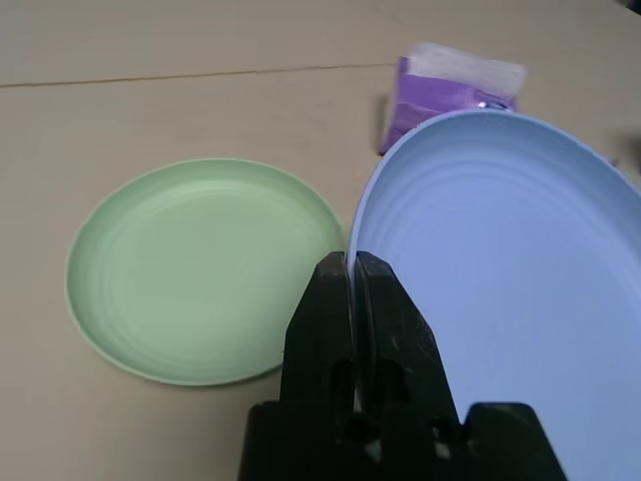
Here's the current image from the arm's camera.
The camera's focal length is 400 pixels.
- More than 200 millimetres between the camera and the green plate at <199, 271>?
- Yes.
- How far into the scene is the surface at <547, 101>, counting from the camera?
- 497 millimetres.
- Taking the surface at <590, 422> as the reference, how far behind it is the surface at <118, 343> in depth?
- 82 millimetres.
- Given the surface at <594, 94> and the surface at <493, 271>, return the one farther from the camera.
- The surface at <594, 94>.
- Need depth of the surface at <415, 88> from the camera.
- 357 millimetres.
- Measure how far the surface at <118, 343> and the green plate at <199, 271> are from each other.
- 71 millimetres.
